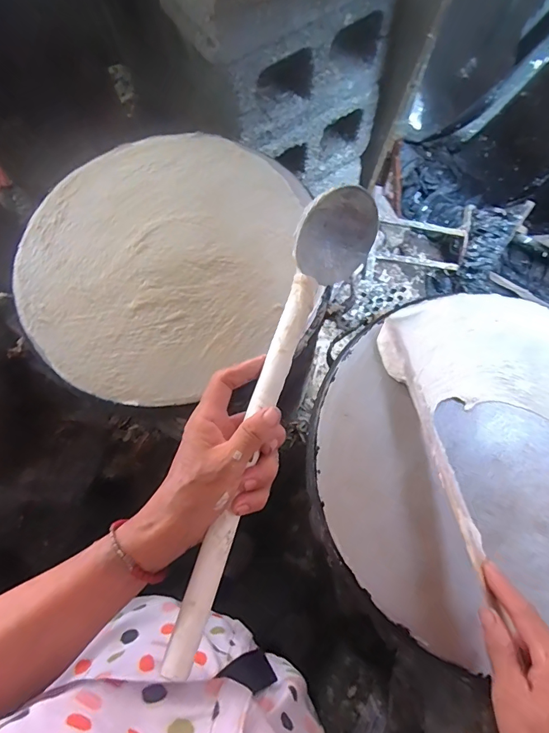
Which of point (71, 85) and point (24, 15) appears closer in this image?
point (24, 15)

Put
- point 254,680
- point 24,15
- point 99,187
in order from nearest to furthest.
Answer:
point 254,680 → point 99,187 → point 24,15

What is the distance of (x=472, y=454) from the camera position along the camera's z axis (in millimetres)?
415

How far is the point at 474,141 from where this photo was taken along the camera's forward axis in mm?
1498

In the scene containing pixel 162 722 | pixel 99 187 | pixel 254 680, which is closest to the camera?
pixel 162 722

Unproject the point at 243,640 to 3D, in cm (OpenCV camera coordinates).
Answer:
(-3.2, 28.6, 43.1)

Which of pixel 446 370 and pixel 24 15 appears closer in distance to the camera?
pixel 446 370

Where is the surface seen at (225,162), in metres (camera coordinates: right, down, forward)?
(-0.067, -0.275, 0.557)

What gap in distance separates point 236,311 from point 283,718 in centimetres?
38.4

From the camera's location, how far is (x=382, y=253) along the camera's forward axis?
1.412m

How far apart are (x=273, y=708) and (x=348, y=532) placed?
15.3cm

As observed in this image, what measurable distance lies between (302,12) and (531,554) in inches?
33.53

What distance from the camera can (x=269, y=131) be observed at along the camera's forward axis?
2.810ft

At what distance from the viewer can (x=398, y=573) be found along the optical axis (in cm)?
39.2

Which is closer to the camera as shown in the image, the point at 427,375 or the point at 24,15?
the point at 427,375

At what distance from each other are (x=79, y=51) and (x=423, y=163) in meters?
1.179

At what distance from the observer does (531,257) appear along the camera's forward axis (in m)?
1.402

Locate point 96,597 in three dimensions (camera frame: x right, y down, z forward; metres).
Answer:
(-0.121, 0.157, 0.281)

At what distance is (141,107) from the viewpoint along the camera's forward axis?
1.235 m

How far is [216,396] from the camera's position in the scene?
0.322m

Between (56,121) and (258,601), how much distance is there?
1355 mm

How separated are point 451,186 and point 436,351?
133.6cm

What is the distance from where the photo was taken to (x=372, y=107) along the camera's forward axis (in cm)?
97.2
